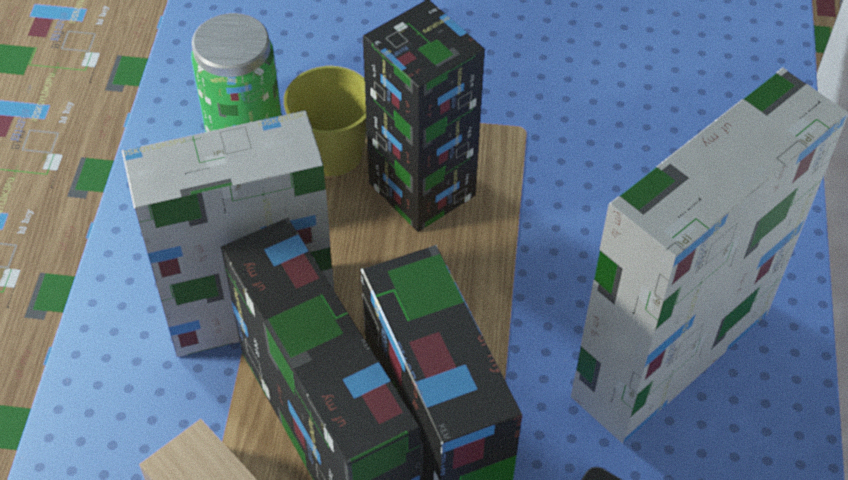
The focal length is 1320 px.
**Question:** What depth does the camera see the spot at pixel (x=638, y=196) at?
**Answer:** ~0.934 m

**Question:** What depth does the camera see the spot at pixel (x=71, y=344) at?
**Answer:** ~1.185 m

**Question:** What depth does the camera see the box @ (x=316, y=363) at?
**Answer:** ~0.981 m

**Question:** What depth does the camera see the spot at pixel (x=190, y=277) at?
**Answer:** ~1.088 m

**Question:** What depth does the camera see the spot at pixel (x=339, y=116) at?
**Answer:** ~1.316 m

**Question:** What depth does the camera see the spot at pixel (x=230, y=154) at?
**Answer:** ~1.029 m

